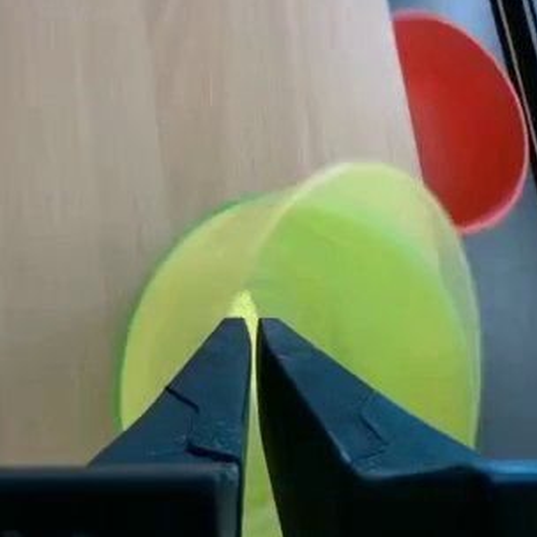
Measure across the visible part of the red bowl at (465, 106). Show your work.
True size ≈ 14.2 cm
Edges: (448, 22), (489, 224)
Apparent size = √((489 - 448)² + (224 - 22)²) = 206 px
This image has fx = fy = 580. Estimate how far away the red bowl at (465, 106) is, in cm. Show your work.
Distance = focal length × true size / apparent size = 580 × 14.2 / 206 = 40.0 cm
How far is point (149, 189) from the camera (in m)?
0.20
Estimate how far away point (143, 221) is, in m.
0.20
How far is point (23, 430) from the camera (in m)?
0.17
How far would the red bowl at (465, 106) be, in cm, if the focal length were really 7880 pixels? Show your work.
Distance = focal length × true size / apparent size = 7880 × 14.2 / 206 = 543.2 cm
